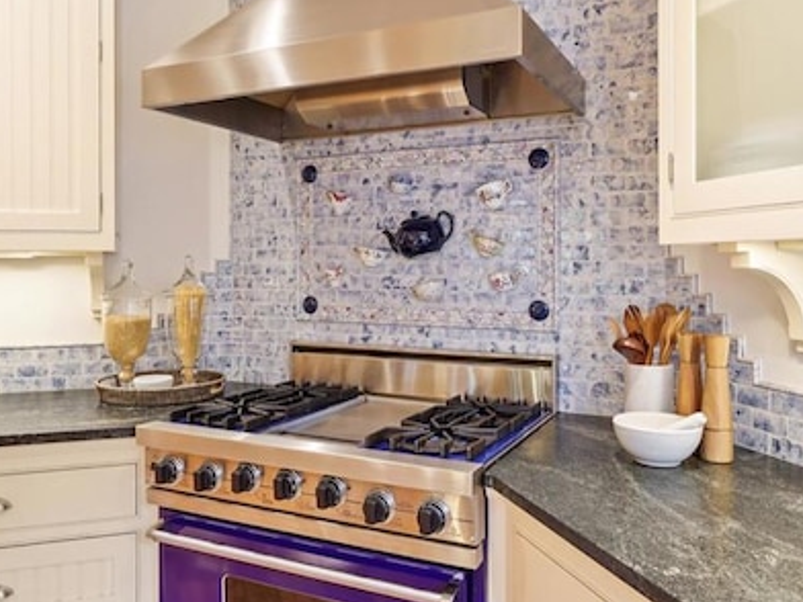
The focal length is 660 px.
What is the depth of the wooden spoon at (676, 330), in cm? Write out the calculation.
Edge pixels: (687, 307), (661, 364)
Real size across the line of sight ≈ 14.4 cm
Size in the image = √((687 − 661)² + (364 − 307)²) = 63 px
Distance = focal length × real size ÷ size in the image = 660 × 14.4 ÷ 63 = 150.9 cm
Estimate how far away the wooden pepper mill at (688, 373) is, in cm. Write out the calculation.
Edge pixels: (688, 332), (688, 414)
Real size across the line of sight ≈ 17.7 cm
Size in the image = 414 − 332 = 82 px
Distance = focal length × real size ÷ size in the image = 660 × 17.7 ÷ 82 = 142.5 cm
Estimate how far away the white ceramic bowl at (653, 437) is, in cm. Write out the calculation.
Edge pixels: (612, 428), (704, 429)
Real size across the line of sight ≈ 17.6 cm
Size in the image = √((704 − 612)² + (429 − 428)²) = 92 px
Distance = focal length × real size ÷ size in the image = 660 × 17.6 ÷ 92 = 126.3 cm
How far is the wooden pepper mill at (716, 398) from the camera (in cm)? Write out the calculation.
Edge pixels: (717, 334), (716, 463)
Real size across the line of sight ≈ 26.1 cm
Size in the image = √((717 − 716)² + (463 − 334)²) = 129 px
Distance = focal length × real size ÷ size in the image = 660 × 26.1 ÷ 129 = 133.5 cm
